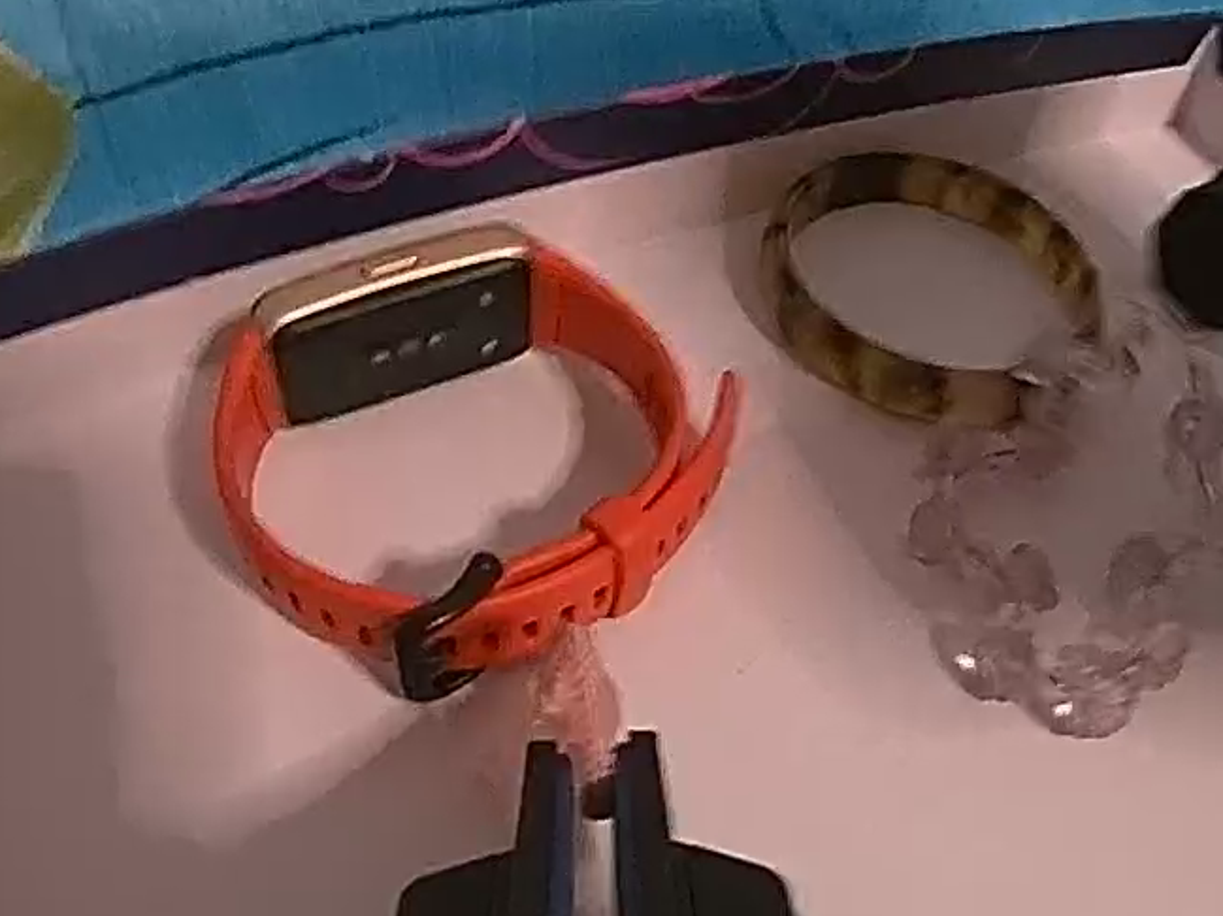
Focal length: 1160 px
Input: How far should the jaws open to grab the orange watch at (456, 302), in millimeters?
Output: Approximately 67 mm
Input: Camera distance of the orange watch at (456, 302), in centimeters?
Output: Approximately 16.8 cm
